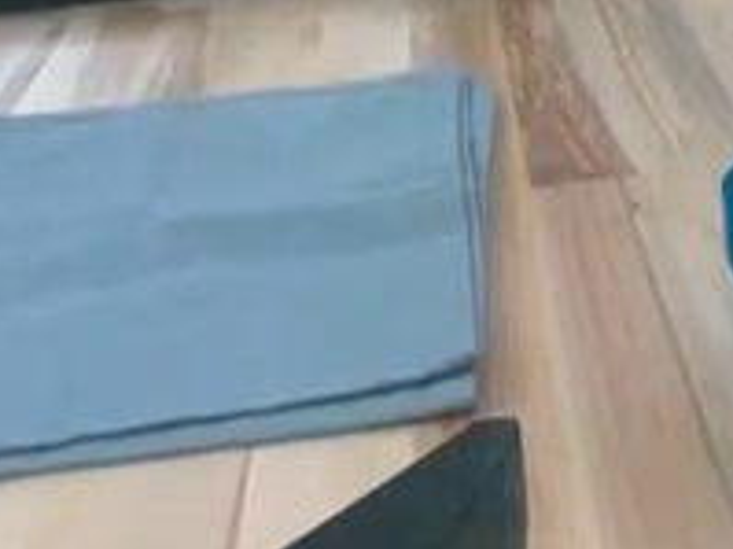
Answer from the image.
Operator: Could you figure out which of pixel (686, 152) and pixel (134, 491) is farther away?
Robot: pixel (686, 152)
Operator: How far is it from pixel (418, 396) over to pixel (289, 477), in millimetres?
Robot: 41
Operator: Not the pixel distance, the real one: how far is pixel (407, 388) from pixel (694, 410), in millimetres?
Robot: 82
Operator: Please report the distance between the lens and pixel (289, 477). [millimetres]
Robot: 330
Operator: What is the Euclidean distance between pixel (686, 152) and pixel (134, 491), in millimetres?
Robot: 231
Operator: From this vantage point, how far off is pixel (546, 425), in millimetres?
Robot: 326
Operator: i need the depth for pixel (694, 410)
[millimetres]
Robot: 317
Operator: Find the depth of pixel (407, 388). [millimetres]
Robot: 349
